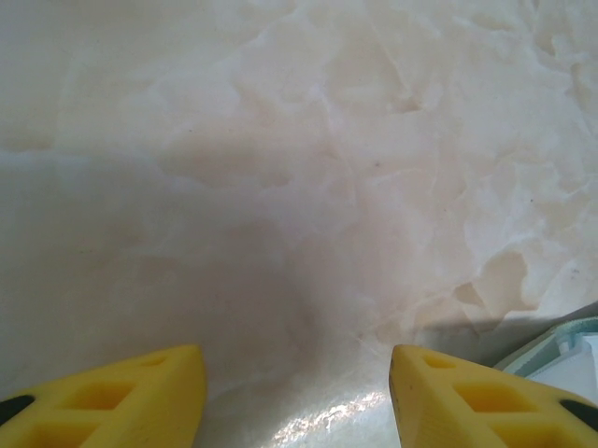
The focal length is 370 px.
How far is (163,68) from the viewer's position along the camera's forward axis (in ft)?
0.307

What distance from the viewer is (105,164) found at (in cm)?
8.7

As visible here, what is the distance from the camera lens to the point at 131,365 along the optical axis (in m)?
0.076

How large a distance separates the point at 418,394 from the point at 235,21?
0.341 ft

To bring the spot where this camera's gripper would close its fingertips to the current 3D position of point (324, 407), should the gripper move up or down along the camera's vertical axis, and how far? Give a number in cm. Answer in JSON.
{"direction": "down", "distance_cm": 1.9}

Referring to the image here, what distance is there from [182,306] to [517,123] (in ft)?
0.477

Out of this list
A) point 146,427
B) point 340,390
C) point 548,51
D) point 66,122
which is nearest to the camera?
point 146,427

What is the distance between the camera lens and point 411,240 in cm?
12.3

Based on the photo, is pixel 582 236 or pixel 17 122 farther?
pixel 582 236

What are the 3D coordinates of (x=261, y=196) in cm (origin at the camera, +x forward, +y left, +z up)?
(10.3, 0.9, 0.9)

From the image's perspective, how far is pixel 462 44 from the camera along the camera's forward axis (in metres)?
0.137

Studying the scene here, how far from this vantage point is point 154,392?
6.6cm

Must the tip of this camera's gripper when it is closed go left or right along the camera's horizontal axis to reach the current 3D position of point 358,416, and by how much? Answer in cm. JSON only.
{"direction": "right", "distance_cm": 1.9}

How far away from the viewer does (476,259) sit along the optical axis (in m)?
0.135

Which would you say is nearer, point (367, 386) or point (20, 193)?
point (20, 193)

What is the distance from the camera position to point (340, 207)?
11.3 centimetres

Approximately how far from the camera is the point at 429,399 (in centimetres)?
6.8

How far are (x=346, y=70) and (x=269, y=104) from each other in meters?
0.030

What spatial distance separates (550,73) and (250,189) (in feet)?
0.486

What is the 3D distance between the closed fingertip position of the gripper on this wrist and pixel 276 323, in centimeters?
1.3

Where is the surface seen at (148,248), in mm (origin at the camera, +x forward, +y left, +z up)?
(90, 36, -5)

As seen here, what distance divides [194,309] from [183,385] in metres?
0.019

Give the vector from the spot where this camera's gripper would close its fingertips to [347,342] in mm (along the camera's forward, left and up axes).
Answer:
(18, -16, -1)

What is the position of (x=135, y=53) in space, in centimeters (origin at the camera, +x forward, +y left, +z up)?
(9.1, 3.9, 4.3)

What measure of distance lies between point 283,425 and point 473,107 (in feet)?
0.421

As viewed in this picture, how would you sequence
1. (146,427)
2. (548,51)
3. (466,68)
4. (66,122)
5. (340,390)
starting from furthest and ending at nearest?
(548,51)
(466,68)
(340,390)
(66,122)
(146,427)

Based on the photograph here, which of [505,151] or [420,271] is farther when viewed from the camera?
[505,151]
